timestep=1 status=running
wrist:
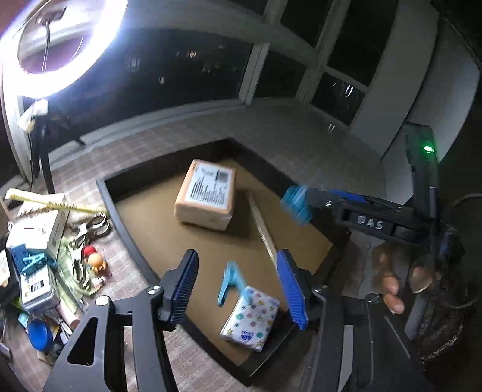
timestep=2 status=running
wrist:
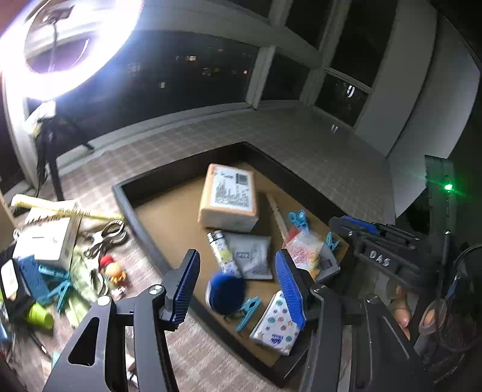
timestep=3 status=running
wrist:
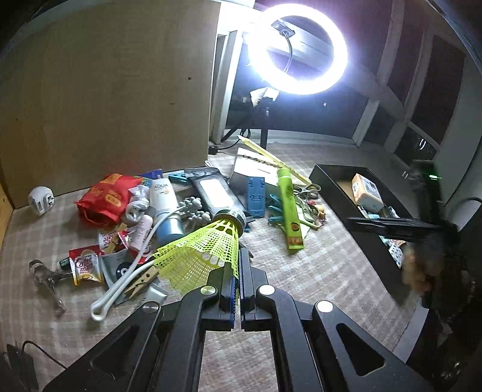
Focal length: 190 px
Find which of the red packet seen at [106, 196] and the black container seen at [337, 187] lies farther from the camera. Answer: The black container
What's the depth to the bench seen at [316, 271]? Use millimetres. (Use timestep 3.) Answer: Roughly 280 mm
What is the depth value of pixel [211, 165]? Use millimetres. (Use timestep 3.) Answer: Roughly 418 mm
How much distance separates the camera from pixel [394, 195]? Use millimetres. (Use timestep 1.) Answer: Roughly 548 mm
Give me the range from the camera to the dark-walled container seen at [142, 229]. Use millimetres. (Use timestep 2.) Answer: Roughly 210 mm
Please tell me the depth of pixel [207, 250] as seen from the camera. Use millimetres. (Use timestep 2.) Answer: Roughly 266 mm
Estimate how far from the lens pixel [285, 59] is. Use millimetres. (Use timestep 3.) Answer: Roughly 377 mm
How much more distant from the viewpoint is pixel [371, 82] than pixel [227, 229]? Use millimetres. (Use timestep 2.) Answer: Roughly 551 mm
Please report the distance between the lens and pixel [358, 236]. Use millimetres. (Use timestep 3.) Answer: Roughly 341 mm
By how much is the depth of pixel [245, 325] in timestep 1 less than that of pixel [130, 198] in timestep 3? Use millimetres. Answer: 93 mm
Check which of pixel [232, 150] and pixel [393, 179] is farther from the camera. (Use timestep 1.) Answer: Pixel [393, 179]
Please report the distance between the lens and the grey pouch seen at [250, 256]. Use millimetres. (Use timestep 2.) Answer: Roughly 265 mm
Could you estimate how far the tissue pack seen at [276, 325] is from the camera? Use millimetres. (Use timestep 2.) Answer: Roughly 184 mm
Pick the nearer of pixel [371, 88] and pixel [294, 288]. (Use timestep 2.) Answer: Pixel [294, 288]
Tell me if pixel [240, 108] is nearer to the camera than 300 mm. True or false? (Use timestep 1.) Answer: False
